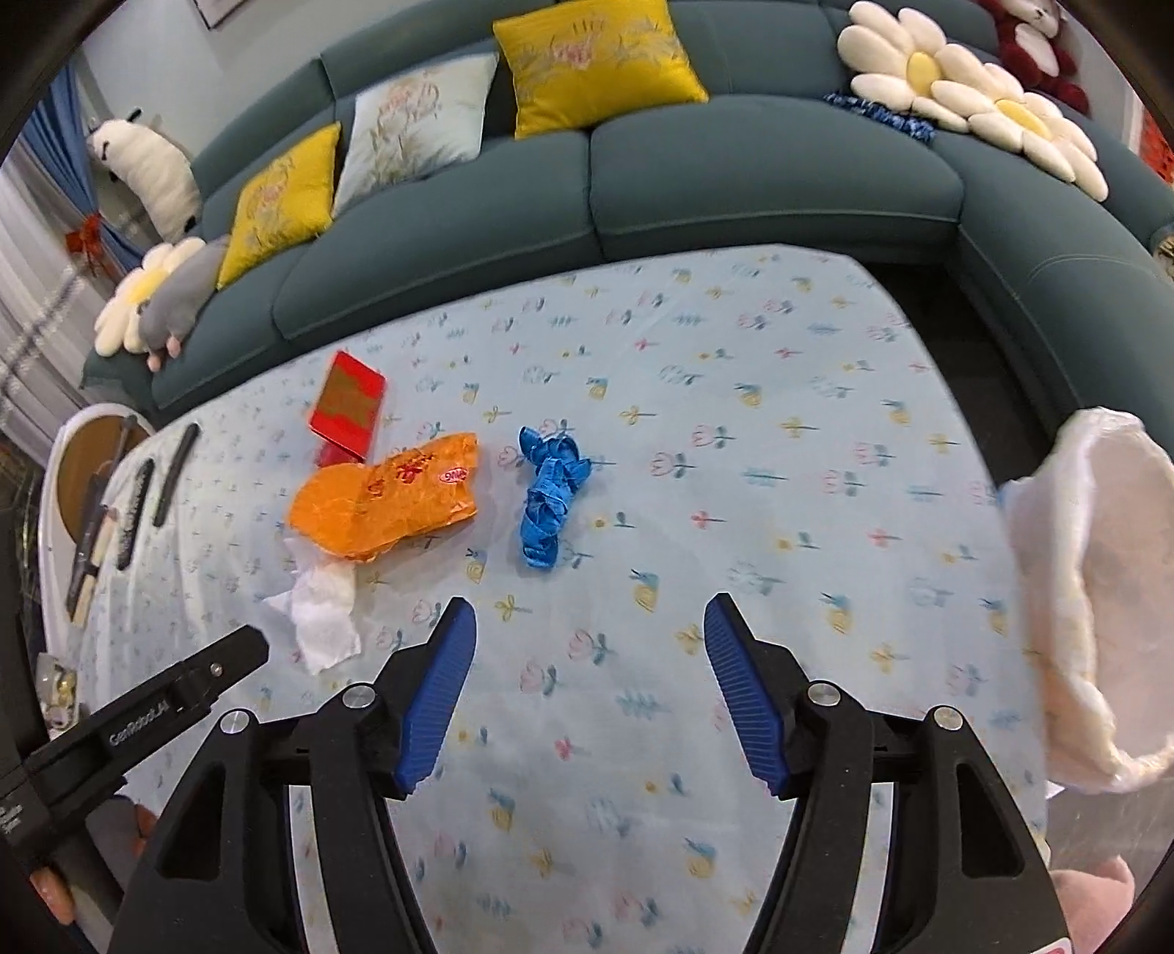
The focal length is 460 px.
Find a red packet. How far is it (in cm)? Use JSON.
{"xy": [347, 399], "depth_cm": 31.6}
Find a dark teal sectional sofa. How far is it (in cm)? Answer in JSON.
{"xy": [734, 183], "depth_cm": 56.5}
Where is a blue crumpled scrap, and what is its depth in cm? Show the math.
Position in the image: (548, 495)
Edge pixels: (555, 433), (556, 562)
Apparent size = √((556 - 555)² + (562 - 433)²) = 129 px
Actual size ≈ 7.3 cm
Distance from the camera = focal length · actual size / apparent size = 460 · 7.3 / 129 = 26.0 cm
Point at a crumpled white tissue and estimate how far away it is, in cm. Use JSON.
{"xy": [319, 613], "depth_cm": 24.0}
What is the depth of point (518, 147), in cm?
73.0
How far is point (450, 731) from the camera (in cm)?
20.7
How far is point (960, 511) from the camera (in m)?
0.193
